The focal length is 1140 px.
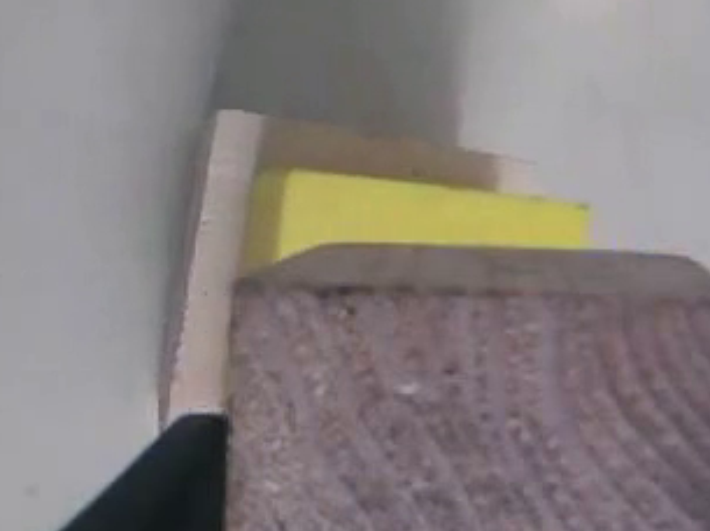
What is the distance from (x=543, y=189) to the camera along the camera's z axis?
371 millimetres

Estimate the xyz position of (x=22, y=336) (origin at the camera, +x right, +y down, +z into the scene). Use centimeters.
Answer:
(-9.5, 2.0, 34.6)

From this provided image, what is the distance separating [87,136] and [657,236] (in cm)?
18.5

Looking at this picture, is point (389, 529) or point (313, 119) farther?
point (313, 119)

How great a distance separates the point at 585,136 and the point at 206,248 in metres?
0.154

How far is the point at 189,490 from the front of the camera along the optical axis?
10.8 cm

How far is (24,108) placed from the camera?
1.126 ft

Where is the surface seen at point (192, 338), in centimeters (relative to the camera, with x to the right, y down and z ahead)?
(-3.7, 1.7, 27.3)

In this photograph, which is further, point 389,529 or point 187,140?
point 187,140

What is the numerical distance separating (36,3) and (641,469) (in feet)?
0.937

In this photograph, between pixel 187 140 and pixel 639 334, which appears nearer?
pixel 639 334

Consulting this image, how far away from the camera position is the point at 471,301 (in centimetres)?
10.0

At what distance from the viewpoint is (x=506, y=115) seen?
36.8 centimetres

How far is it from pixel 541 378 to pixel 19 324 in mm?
270

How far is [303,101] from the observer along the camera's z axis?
14.03 inches

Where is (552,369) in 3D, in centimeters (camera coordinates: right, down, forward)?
(1.7, 0.9, 10.0)

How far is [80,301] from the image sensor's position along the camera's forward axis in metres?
0.348

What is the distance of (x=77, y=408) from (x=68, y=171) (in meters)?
0.069

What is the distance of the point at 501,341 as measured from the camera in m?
0.100

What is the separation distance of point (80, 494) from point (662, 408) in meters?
0.277

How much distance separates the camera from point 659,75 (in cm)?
37.7
